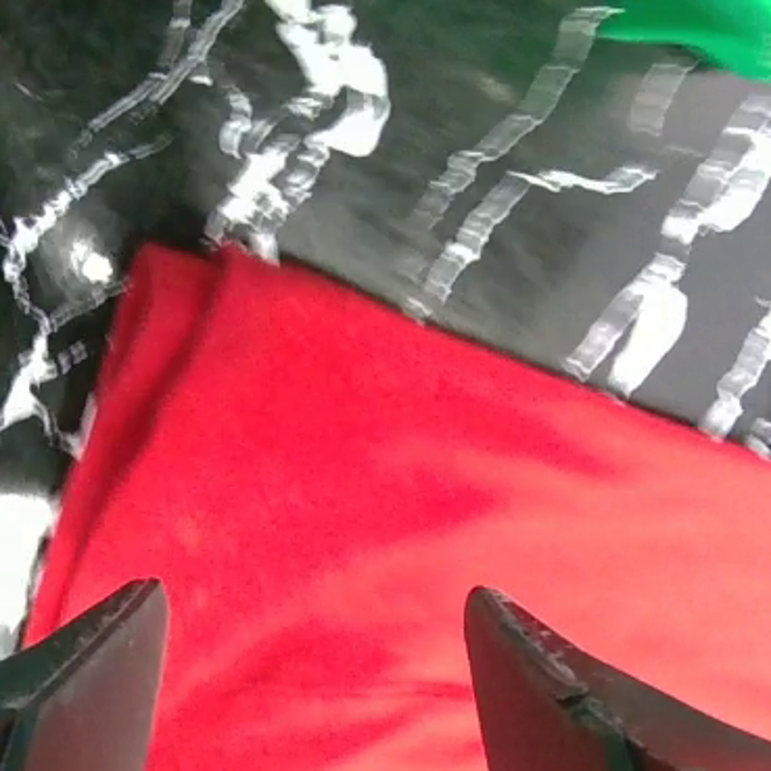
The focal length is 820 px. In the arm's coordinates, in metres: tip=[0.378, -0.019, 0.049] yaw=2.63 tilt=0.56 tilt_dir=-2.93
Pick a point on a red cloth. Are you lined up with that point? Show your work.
Red cloth: pixel (310, 460)
Where the gripper would land: (250, 520)
Offset right in the image ≈ 0.014 m
Offset up in the image ≈ 0.011 m
Image right, in the arm's axes = (cos(yaw), sin(yaw)) = (cos(2.63), sin(2.63)) = (-0.872, 0.490)
Image up, in the arm's axes = (-sin(yaw), cos(yaw)) = (-0.490, -0.872)
Move = offset right × image right + offset up × image up = 0.014 × (-0.872, 0.490) + 0.011 × (-0.490, -0.872) = (-0.018, -0.003) m
Goal = tip + move = (0.378, -0.019) + (-0.018, -0.003) = (0.360, -0.022) m
Distance to move = √((-0.018)² + (-0.003)²) = 0.018 m
Lined up (within 0.02 m)? 0.018 < 0.02, so yes
